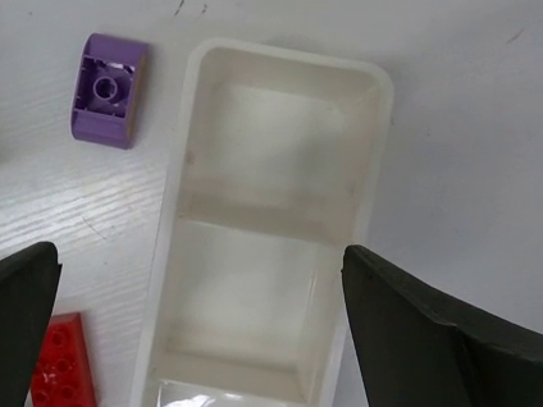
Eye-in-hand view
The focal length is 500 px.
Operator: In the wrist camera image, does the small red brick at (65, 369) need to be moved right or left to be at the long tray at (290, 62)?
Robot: right
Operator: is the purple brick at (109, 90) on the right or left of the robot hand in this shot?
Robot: left
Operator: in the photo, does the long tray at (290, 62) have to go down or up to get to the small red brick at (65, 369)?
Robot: down
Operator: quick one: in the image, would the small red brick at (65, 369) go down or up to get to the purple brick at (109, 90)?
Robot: up
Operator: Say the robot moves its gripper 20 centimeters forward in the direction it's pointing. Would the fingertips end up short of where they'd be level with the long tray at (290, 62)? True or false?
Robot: false
